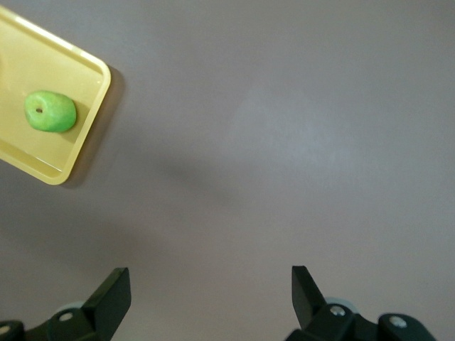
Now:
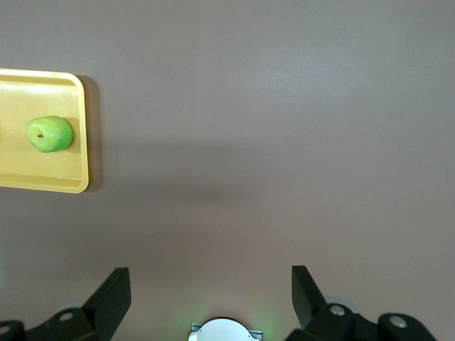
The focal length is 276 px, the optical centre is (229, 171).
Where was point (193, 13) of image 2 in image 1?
[255, 61]
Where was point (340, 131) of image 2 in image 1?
[349, 237]
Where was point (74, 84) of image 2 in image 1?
[101, 73]
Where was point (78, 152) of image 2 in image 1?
[72, 142]
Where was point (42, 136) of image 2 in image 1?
[41, 111]
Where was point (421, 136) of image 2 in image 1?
[424, 275]
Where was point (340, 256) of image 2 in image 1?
out of view
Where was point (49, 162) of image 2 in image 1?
[35, 138]
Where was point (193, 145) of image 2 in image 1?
[197, 187]
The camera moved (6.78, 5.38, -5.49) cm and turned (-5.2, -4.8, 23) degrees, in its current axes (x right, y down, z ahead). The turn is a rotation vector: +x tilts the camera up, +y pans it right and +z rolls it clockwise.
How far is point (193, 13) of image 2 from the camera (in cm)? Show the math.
In image 1: (255, 61)
Lens distortion: small
Corrected for the turn = (255, 61) rotated by (5.2, 4.8, -23) degrees = (227, 25)
Disparity in x = 227 - 193 = 34 px
Pixels from centre = 227 - 229 = -2 px
Depth = (focal length × move right - pixels from centre × move ahead) / disparity = (276 × 6.78 - (-2) × (-5.49)) / 34 = (1871.28 - 10.98) / 34 = 1860.3 / 34 = 54.7 cm
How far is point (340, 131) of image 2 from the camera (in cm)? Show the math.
In image 1: (349, 237)
Lens distortion: small
Corrected for the turn = (349, 237) rotated by (5.2, 4.8, -23) degrees = (388, 156)
Disparity in x = 388 - 340 = 48 px
Pixels from centre = 388 - 229 = 159 px
Depth = (focal length × move right - pixels from centre × move ahead) / disparity = (276 × 6.78 - 159 × (-5.49)) / 48 = (1871.28 - (-872.91)) / 48 = 2744.19 / 48 = 57.2 cm
